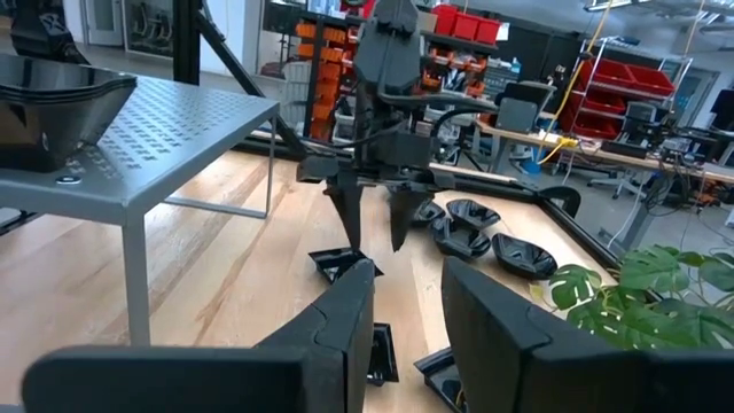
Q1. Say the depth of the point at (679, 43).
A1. 3.96 m

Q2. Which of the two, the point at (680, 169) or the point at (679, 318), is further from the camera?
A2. the point at (680, 169)

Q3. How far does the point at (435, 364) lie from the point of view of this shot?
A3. 0.30 m

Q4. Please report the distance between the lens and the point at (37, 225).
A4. 0.39 m

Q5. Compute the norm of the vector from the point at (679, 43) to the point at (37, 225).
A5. 5.45 m

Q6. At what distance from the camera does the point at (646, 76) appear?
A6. 3.38 m

